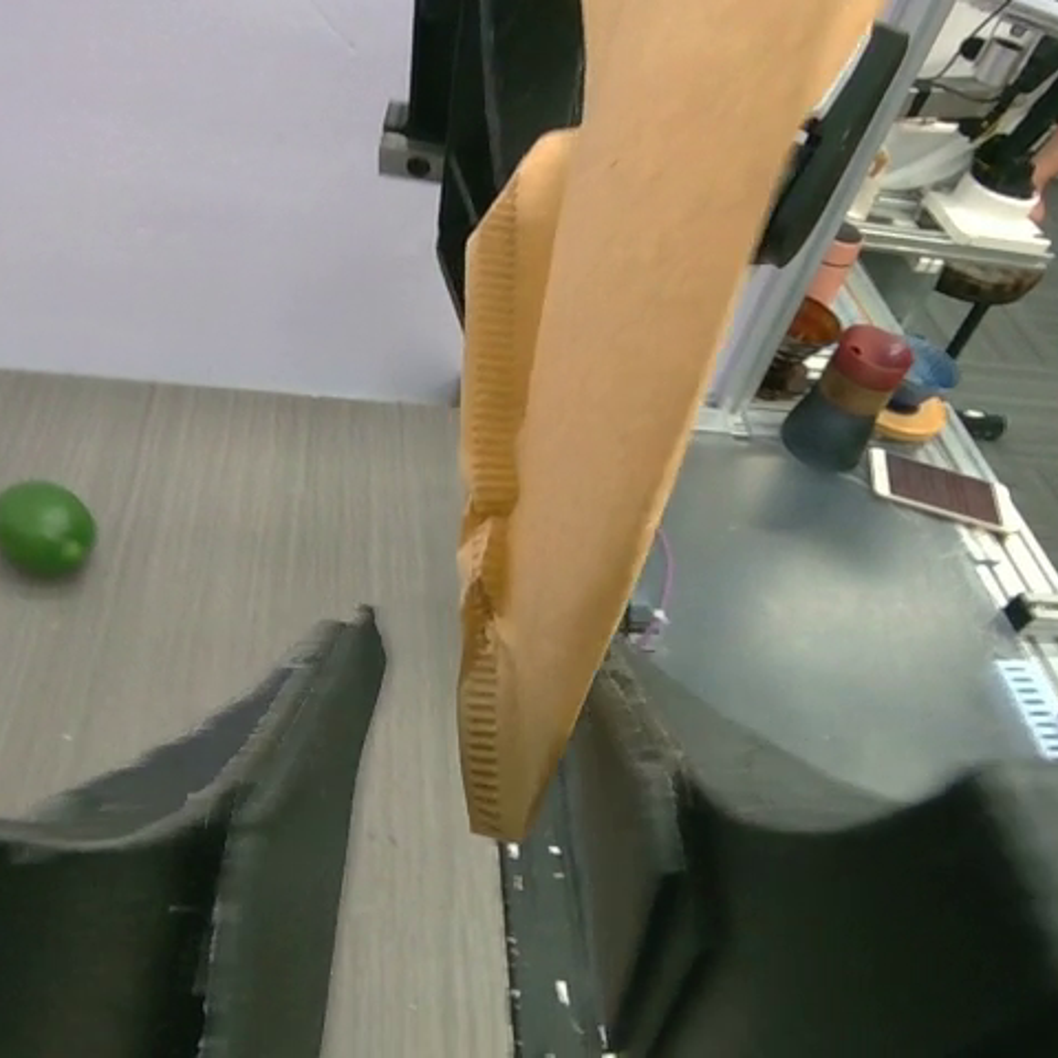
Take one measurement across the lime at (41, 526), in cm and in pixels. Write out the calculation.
Real size: about 7.4 cm
Edge pixels: (41, 481), (41, 580)
Apparent size = 580 - 481 = 99 px
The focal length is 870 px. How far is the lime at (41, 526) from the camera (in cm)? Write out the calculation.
Depth = focal length * real size / apparent size = 870 * 7.4 / 99 = 65.0 cm
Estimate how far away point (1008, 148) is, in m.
1.23
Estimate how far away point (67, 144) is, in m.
0.69
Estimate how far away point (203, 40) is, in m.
0.64
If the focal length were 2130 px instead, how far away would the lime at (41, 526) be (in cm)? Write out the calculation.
Depth = focal length * real size / apparent size = 2130 * 7.4 / 99 = 159.2 cm
